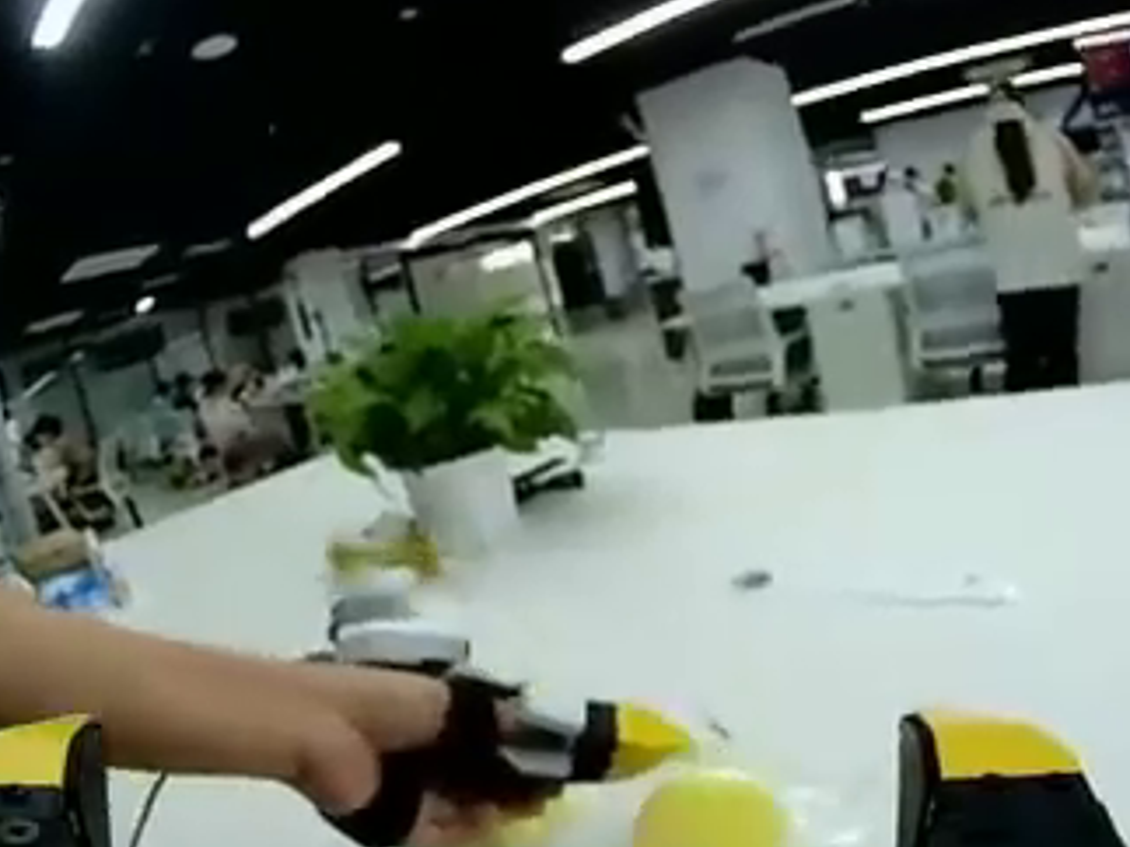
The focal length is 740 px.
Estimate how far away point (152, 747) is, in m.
0.25
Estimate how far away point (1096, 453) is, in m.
0.63
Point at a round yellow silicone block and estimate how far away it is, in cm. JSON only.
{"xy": [715, 827], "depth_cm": 30.6}
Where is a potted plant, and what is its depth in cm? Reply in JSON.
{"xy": [442, 397], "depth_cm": 92.6}
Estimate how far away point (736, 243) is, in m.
5.49
